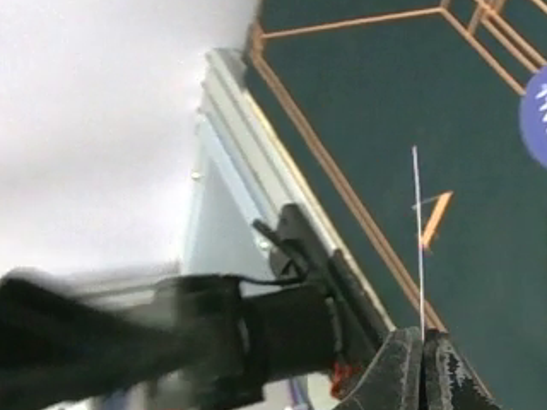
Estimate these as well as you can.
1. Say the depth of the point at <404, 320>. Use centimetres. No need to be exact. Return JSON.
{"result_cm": 46}
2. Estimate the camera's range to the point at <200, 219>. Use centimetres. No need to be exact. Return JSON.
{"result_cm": 80}
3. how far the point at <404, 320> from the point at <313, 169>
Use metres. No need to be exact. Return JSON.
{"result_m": 0.14}
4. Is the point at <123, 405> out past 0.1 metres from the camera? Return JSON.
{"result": true}
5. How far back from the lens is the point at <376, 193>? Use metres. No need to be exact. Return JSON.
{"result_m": 0.48}
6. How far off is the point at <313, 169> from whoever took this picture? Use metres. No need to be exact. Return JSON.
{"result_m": 0.55}
